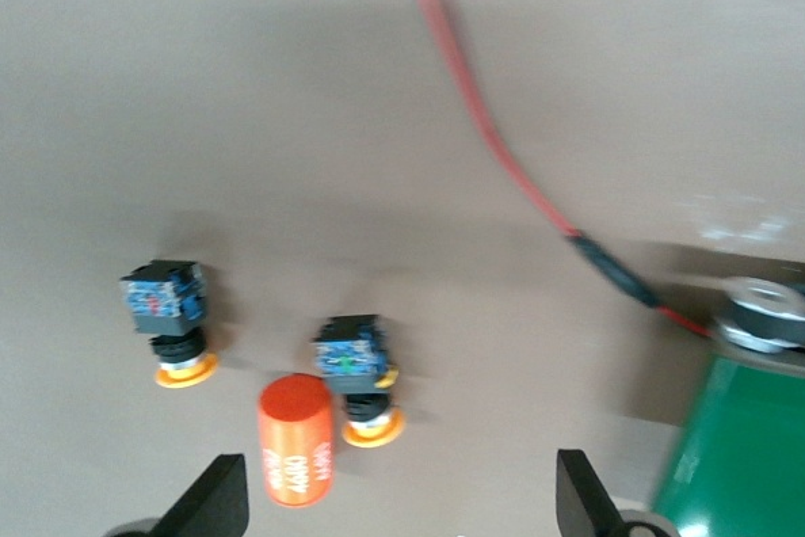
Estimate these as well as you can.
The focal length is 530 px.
Left or right of the claw is the orange cylinder?

left

Where along the depth axis is the orange cylinder, counting from the camera?

0.327 metres

